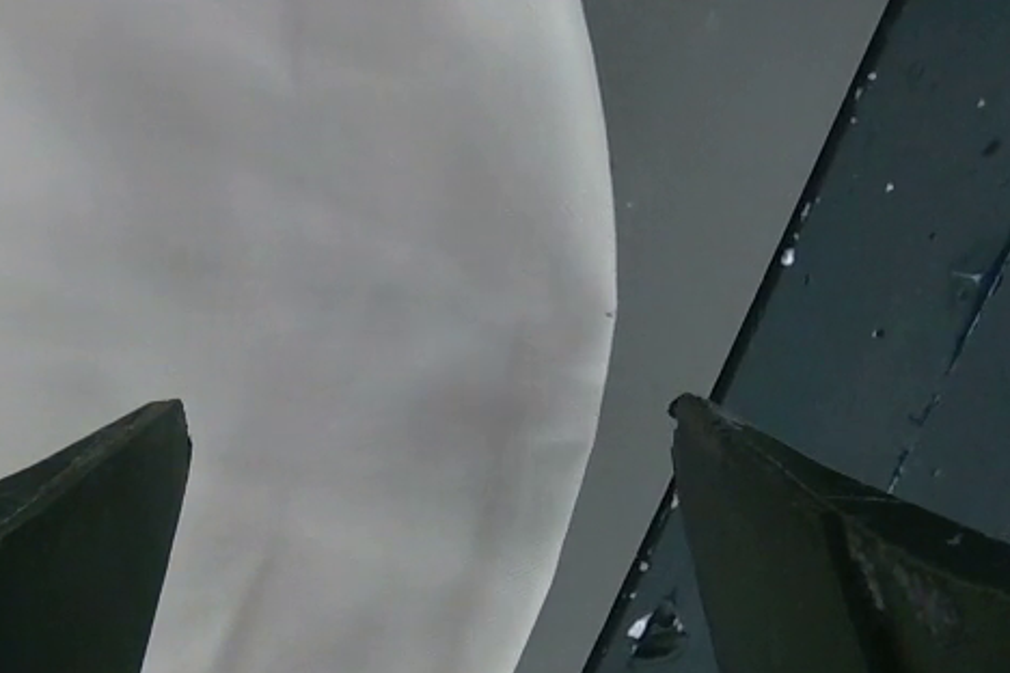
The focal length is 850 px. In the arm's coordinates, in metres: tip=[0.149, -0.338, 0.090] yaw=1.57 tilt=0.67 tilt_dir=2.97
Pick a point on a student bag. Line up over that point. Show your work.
Student bag: at (152, 227)
Where the gripper would land: (409, 374)
Offset right in the image ≈ -0.056 m
Offset up in the image ≈ 0.030 m
Image right, in the arm's axes = (cos(yaw), sin(yaw)) = (cos(1.57), sin(1.57)) = (0.001, 1.000)
Image up, in the arm's axes = (-sin(yaw), cos(yaw)) = (-1.000, 0.001)
Move = offset right · image right + offset up · image up = -0.056 · (0.001, 1.000) + 0.030 · (-1.000, 0.001) = (-0.030, -0.056) m
Goal = tip + move = (0.149, -0.338) + (-0.030, -0.056) = (0.119, -0.394) m
Length of the move = √((-0.030)² + (-0.056)²) = 0.064 m
Lined up before the move (within 0.02 m)? 0.064 ≥ 0.02, so no
